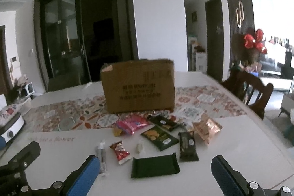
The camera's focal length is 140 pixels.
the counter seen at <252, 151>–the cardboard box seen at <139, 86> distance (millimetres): 362
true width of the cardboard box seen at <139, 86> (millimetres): 225
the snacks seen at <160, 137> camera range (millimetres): 319
